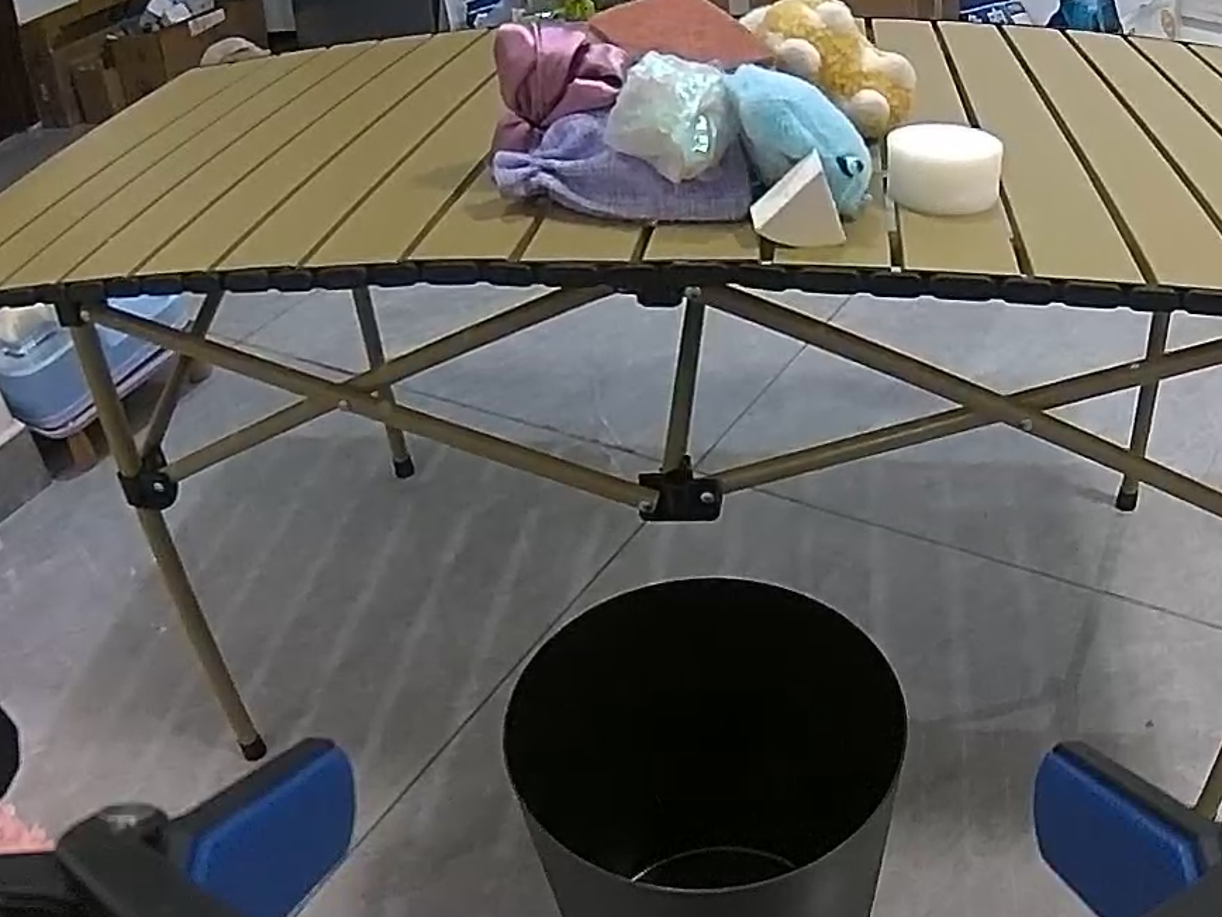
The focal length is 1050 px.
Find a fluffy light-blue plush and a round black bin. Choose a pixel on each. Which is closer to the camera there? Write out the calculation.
Fluffy light-blue plush: at (784, 120), depth: about 45.8 cm
Round black bin: at (707, 743), depth: about 70.7 cm
Comparison: 45.8 < 70.7
Answer: fluffy light-blue plush
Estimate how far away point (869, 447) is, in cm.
60.2
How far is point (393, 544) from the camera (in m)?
1.11
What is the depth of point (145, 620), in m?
1.03
